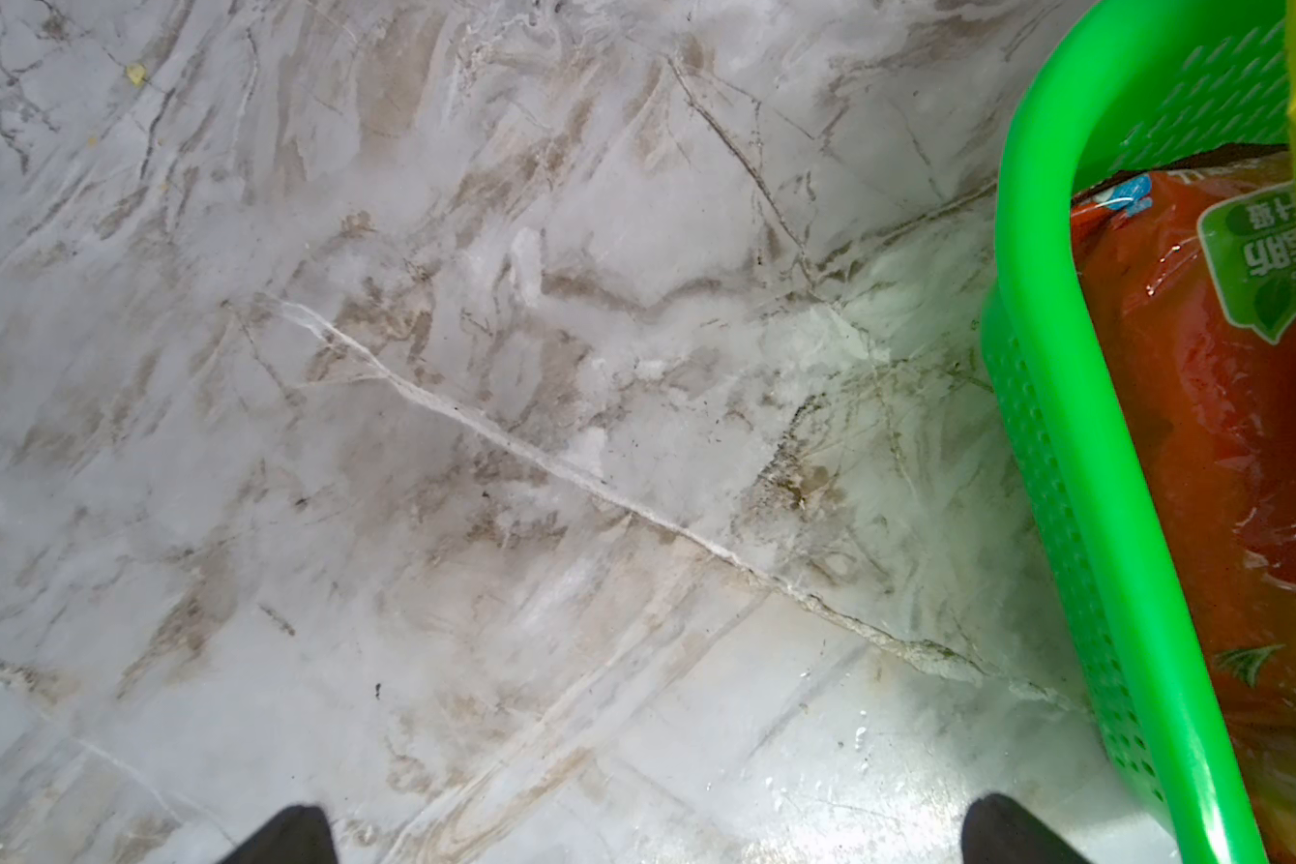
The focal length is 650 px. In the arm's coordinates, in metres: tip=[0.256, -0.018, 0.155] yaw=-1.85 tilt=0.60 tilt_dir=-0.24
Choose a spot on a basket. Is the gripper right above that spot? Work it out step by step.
Basket: at (1163, 79)
Spot straight below the gripper: (655, 667)
Error right in the picture ≈ 0.133 m
Error up in the picture ≈ 0.152 m
Picture right, in the arm's axes = (cos(yaw), sin(yaw)) = (cos(-1.85), sin(-1.85)) = (-0.276, -0.961)
Picture up, in the arm's axes = (-sin(yaw), cos(yaw)) = (0.961, -0.276)
Move = error right × picture right + error up × picture up = 0.133 × (-0.276, -0.961) + 0.152 × (0.961, -0.276) = (0.109, -0.170) m
New position = tip + move = (0.256, -0.018) + (0.109, -0.170) = (0.365, -0.188) m
Length of the move = √(0.109² + (-0.170)²) = 0.202 m
Lined up (within 0.02 m)? 0.202 ≥ 0.02, so no
